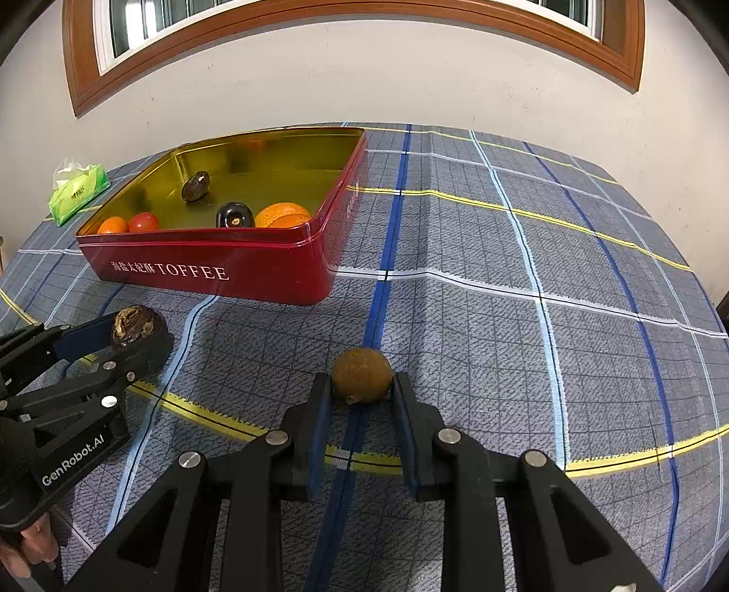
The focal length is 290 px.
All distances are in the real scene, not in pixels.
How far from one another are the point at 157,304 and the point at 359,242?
148 mm

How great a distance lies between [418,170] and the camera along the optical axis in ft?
0.925

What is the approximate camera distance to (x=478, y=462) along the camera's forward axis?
0.206 ft

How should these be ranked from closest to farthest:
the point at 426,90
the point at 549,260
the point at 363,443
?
1. the point at 363,443
2. the point at 549,260
3. the point at 426,90

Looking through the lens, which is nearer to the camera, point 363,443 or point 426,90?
point 363,443

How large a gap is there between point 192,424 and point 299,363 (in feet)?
0.207

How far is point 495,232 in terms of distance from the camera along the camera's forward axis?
210 millimetres

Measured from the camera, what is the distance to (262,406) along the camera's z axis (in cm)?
12.0

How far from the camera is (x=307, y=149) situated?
10.27 inches

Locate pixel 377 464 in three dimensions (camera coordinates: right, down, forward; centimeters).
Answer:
(0.5, 6.7, 10.2)

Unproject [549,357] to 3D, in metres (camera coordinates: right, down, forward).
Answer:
(0.102, 0.033, 0.134)

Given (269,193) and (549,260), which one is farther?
(269,193)

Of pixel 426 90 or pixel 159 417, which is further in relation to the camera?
pixel 426 90

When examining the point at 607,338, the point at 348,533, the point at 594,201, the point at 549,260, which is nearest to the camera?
the point at 348,533

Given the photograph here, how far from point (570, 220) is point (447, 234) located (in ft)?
0.511

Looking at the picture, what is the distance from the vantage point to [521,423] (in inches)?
4.39

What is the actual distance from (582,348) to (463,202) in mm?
159

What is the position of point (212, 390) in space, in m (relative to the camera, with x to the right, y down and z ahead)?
(-0.075, 0.046, 0.124)

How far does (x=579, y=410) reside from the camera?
0.112 meters

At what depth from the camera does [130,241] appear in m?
0.141

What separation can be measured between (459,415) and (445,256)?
10.5 centimetres

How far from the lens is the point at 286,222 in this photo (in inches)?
5.74

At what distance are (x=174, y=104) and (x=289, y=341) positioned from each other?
0.731 m
